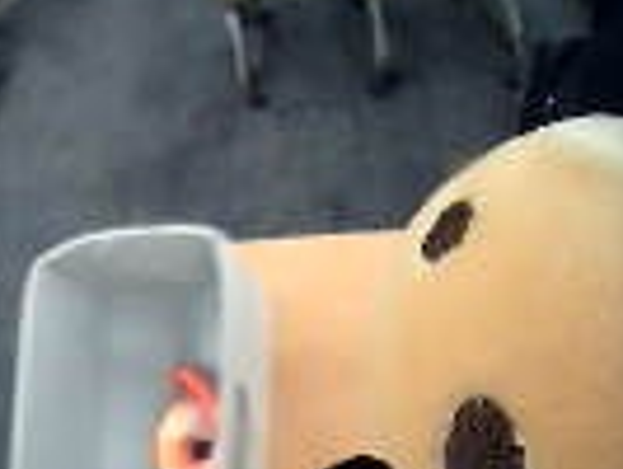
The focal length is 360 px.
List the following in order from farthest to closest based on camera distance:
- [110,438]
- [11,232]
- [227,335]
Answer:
[11,232] → [110,438] → [227,335]

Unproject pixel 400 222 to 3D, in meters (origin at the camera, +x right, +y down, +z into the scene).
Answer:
(0.280, -0.037, 1.232)

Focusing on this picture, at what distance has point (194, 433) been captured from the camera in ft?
1.121

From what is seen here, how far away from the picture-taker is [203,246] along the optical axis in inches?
13.16

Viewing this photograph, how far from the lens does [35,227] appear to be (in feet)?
4.355

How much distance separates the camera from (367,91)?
1.408 m

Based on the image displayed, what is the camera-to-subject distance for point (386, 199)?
1.260 meters

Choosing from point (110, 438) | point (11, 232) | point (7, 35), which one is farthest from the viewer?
point (7, 35)

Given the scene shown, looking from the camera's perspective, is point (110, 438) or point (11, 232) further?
point (11, 232)

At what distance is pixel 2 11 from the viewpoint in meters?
2.103

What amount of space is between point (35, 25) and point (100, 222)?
76.78 inches

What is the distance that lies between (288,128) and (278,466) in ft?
3.906

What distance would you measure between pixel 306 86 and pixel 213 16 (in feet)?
2.277

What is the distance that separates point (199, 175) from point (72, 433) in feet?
3.711

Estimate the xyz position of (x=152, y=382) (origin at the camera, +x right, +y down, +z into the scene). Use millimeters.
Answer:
(-180, 185, 399)

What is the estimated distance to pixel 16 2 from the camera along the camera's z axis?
6.958ft

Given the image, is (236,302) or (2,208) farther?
(2,208)

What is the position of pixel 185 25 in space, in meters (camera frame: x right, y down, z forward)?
(-0.529, -1.073, 1.661)

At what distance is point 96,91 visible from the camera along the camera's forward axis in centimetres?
157.4

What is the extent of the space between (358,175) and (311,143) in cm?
20.4

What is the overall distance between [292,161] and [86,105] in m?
1.114

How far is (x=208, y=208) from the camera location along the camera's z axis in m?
1.288

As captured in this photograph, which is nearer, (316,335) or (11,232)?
(316,335)
